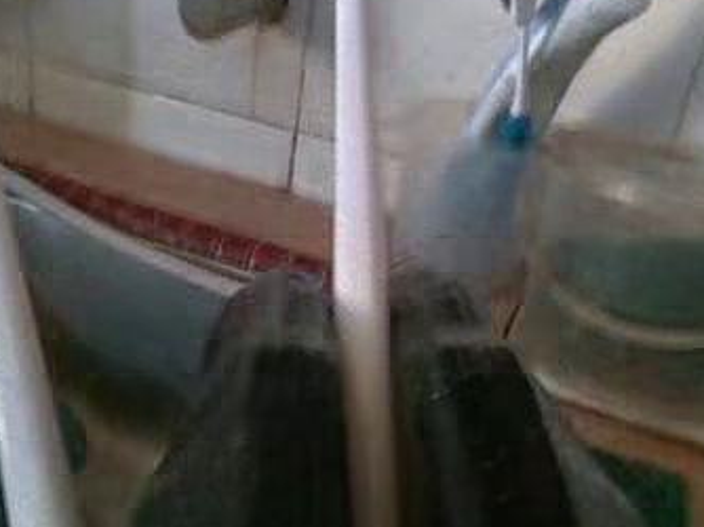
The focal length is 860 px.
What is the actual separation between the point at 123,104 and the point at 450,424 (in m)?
0.48

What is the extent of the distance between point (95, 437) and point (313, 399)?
0.44 m

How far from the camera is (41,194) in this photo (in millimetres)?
442

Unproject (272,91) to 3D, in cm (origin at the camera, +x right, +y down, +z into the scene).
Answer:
(-4.4, -9.5, 46.7)

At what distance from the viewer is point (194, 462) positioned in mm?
62

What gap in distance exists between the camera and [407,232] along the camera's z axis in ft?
1.33

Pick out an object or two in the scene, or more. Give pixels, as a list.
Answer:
- clear plastic container (669, 283)

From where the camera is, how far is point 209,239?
432 millimetres

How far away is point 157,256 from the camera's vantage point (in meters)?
0.42

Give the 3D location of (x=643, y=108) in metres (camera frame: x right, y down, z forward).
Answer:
(0.132, -0.071, 0.398)

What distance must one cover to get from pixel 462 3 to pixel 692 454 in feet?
0.73

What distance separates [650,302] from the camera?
1.039 ft

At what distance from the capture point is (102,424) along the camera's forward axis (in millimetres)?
477

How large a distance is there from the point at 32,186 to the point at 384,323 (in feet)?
1.33

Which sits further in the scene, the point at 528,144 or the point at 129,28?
the point at 129,28

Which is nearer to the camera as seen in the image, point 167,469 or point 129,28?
point 167,469

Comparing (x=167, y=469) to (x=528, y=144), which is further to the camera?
(x=528, y=144)

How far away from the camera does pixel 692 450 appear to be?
1.083 ft
